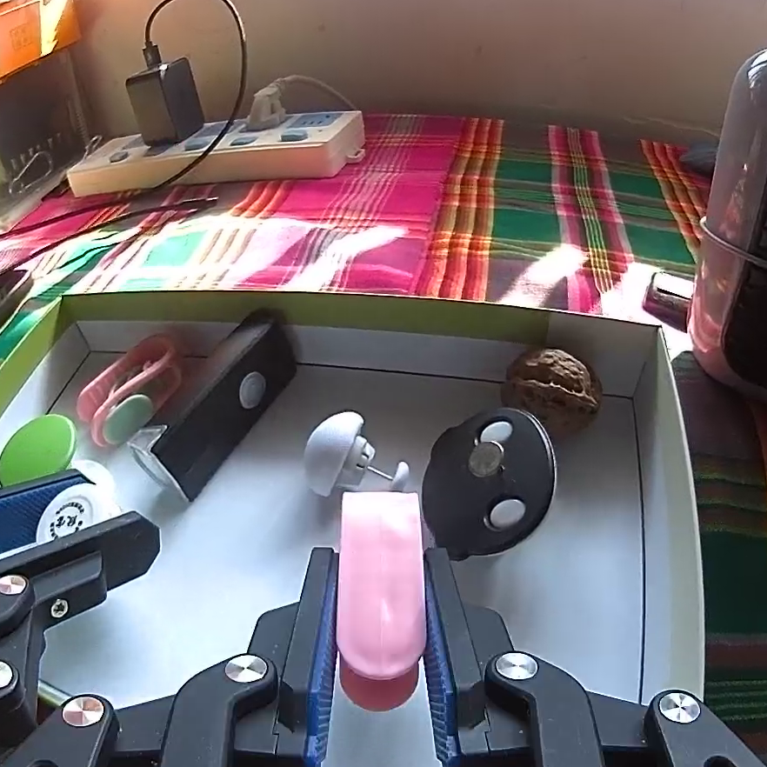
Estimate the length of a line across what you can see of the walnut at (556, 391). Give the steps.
True size ≈ 3.1 cm
Edges: (513, 362), (594, 418)
Size in pixels = √((594 − 513)² + (418 − 362)²) = 98 px
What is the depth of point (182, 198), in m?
0.340
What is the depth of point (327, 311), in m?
0.182
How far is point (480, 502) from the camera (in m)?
0.143
